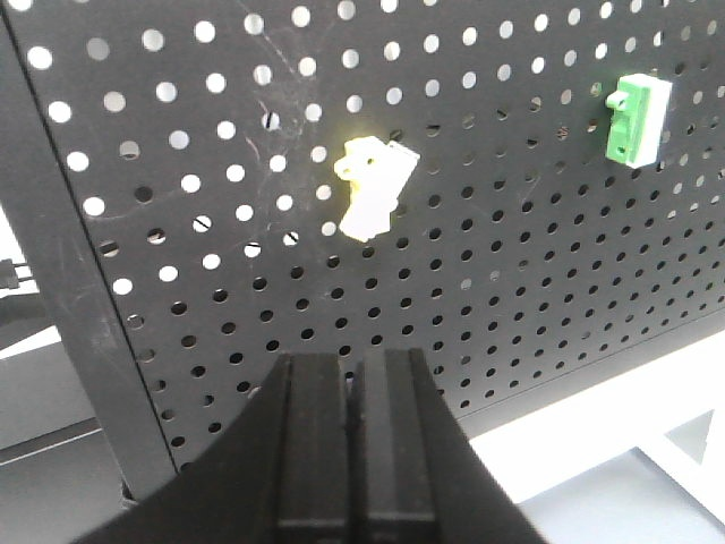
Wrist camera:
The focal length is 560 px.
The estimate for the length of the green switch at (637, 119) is 4 centimeters.
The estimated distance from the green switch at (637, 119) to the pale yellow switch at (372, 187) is 12 centimeters.
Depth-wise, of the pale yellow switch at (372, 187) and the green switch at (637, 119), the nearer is the pale yellow switch.
